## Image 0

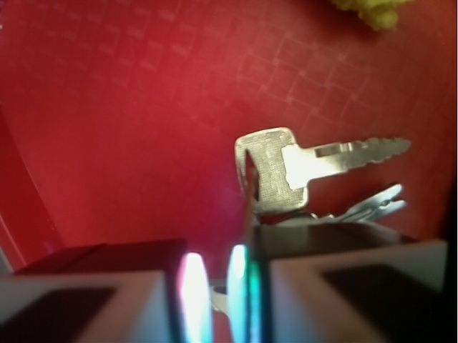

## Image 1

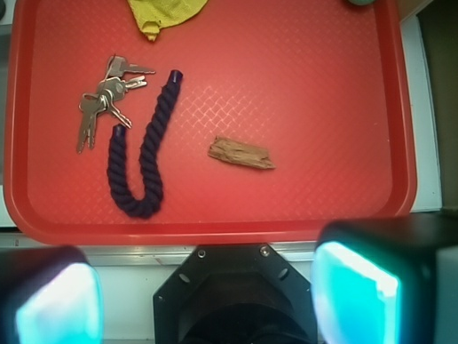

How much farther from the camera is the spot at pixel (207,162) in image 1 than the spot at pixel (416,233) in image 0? 21.3 cm
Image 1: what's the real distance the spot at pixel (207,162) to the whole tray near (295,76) around 12.4 cm
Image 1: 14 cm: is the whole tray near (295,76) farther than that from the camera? yep
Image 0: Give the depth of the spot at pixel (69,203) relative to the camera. around 9.0 cm
